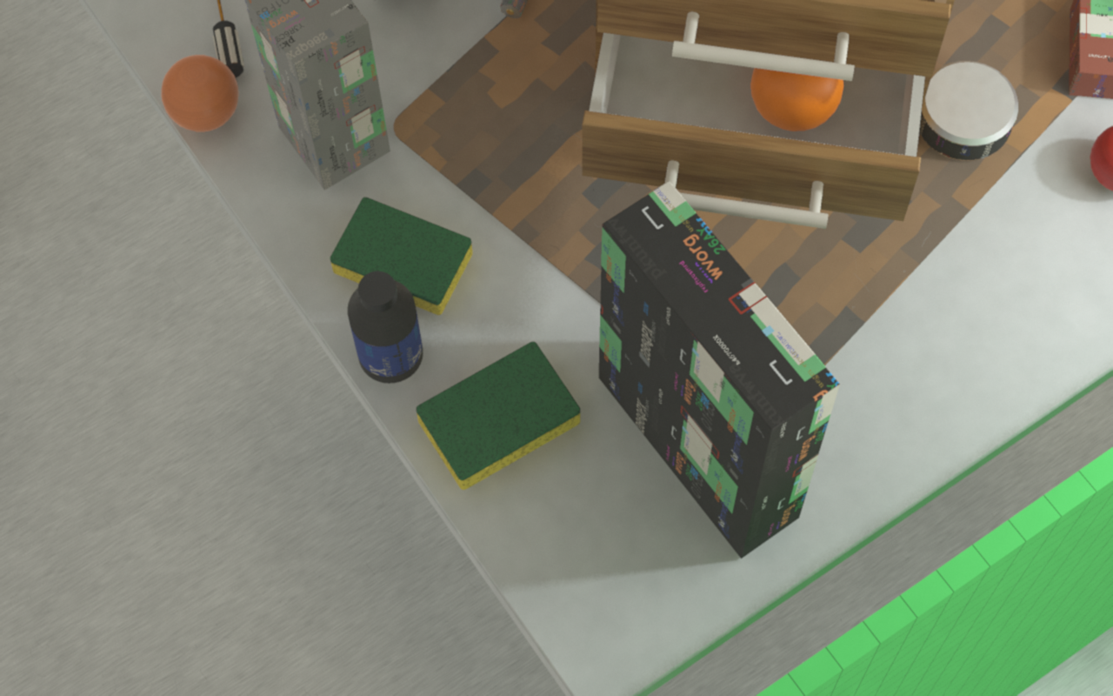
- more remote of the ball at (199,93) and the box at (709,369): the ball
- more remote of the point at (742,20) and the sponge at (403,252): the sponge at (403,252)
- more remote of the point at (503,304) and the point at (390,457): the point at (390,457)
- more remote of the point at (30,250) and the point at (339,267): the point at (30,250)
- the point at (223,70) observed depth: 1.74 m
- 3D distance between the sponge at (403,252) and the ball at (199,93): 0.22 m
